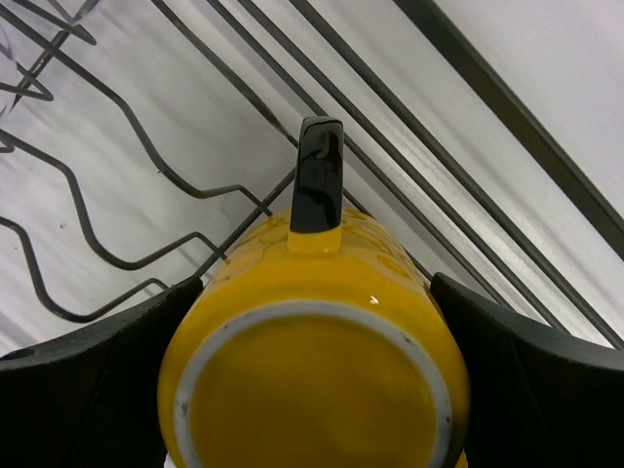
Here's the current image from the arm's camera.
- the yellow mug at 313,371 z-depth: 3.2 inches
- the surface at 101,108 depth (from camera): 7.2 inches
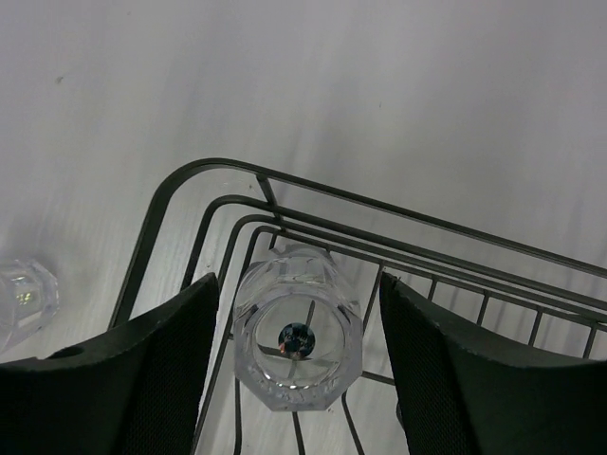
- the surface at 357,191 z-depth: 8.7 inches
- the surface at 271,45 depth (from camera): 8.6 inches
